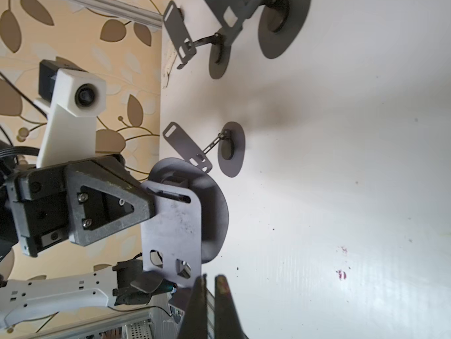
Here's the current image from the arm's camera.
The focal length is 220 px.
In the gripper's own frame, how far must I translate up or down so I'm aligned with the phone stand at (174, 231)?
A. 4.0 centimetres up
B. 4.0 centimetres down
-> B. 4.0 centimetres down
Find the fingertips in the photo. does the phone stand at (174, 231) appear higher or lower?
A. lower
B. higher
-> B. higher
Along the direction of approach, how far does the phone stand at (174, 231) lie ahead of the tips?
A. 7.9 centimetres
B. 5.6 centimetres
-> A. 7.9 centimetres
